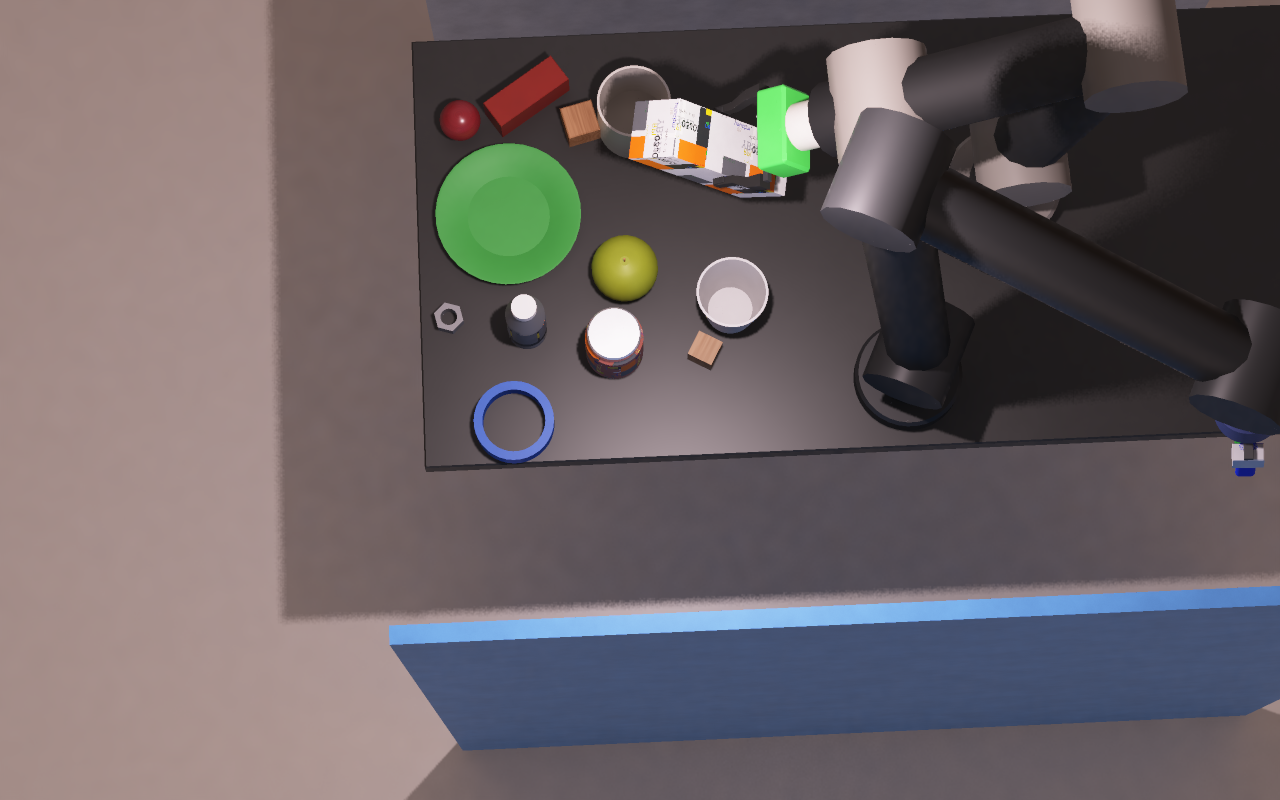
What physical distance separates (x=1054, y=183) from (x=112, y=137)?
1.703 meters

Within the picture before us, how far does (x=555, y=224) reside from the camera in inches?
145.20

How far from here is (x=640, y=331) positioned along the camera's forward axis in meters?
3.566

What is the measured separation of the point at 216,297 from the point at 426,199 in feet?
2.983

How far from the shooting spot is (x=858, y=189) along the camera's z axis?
9.378 feet

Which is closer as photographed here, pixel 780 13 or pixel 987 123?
pixel 987 123

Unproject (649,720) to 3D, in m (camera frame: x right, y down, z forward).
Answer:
(0.013, 0.433, 4.055)

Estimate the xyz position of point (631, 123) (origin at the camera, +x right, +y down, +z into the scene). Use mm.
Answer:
(-11, -342, 3717)

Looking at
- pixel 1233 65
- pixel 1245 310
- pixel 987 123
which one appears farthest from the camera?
pixel 1233 65

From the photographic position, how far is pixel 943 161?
2884 millimetres

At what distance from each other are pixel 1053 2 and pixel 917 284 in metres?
1.407

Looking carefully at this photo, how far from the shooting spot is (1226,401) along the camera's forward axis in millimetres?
3016

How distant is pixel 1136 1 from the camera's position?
10.210ft

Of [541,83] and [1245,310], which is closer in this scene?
[1245,310]

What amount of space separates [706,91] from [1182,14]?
0.603 m

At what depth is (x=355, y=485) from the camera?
446.9 cm

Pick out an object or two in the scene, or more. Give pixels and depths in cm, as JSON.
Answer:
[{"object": "plate", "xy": [508, 213], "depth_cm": 369.5}]

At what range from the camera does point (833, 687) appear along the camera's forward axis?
3730mm
